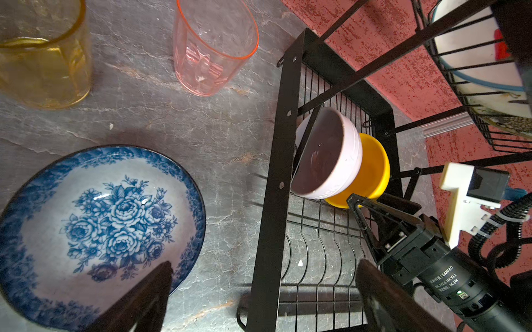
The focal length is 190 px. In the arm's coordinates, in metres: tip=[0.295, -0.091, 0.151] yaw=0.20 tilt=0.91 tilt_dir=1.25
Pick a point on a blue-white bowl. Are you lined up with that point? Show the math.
Blue-white bowl: at (106, 216)
Going straight down, the gripper lands at: (193, 247)
Gap right in the image ~ -0.081 m
Gap up in the image ~ 0.031 m
Image right, in the arm's axes = (cos(yaw), sin(yaw)) = (cos(0.20), sin(0.20)) = (0.980, 0.199)
Image up, in the arm's axes = (-sin(yaw), cos(yaw)) = (-0.199, 0.980)
Move = gap right * image right + gap up * image up = -0.081 * (0.980, 0.199) + 0.031 * (-0.199, 0.980) = (-0.086, 0.014) m
Target = tip + move = (0.295, -0.091) + (-0.086, 0.014) = (0.209, -0.077) m
Length of the move = sqrt((-0.086)**2 + 0.014**2) = 0.087 m
Lined up (within 0.02 m)? 0.087 >= 0.02, so no
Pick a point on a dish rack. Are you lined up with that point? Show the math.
Dish rack: at (303, 295)
Going straight down, the gripper lands at: (193, 247)
Gap right in the image ~ 0.162 m
Gap up in the image ~ -0.071 m
Image right, in the arm's axes = (cos(yaw), sin(yaw)) = (cos(0.20), sin(0.20)) = (0.980, 0.199)
Image up, in the arm's axes = (-sin(yaw), cos(yaw)) = (-0.199, 0.980)
Move = gap right * image right + gap up * image up = 0.162 * (0.980, 0.199) + (-0.071) * (-0.199, 0.980) = (0.173, -0.037) m
Target = tip + move = (0.295, -0.091) + (0.173, -0.037) = (0.468, -0.128) m
Length of the move = sqrt(0.173**2 + (-0.037)**2) = 0.177 m
Lined up (within 0.02 m)? 0.177 >= 0.02, so no
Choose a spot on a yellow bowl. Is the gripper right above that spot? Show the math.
Yellow bowl: at (368, 184)
Going straight down, the gripper lands at: (193, 247)
Gap right in the image ~ 0.196 m
Gap up in the image ~ 0.069 m
Image right, in the arm's axes = (cos(yaw), sin(yaw)) = (cos(0.20), sin(0.20)) = (0.980, 0.199)
Image up, in the arm's axes = (-sin(yaw), cos(yaw)) = (-0.199, 0.980)
Move = gap right * image right + gap up * image up = 0.196 * (0.980, 0.199) + 0.069 * (-0.199, 0.980) = (0.178, 0.107) m
Target = tip + move = (0.295, -0.091) + (0.178, 0.107) = (0.473, 0.016) m
Length of the move = sqrt(0.178**2 + 0.107**2) = 0.208 m
Lined up (within 0.02 m)? 0.208 >= 0.02, so no
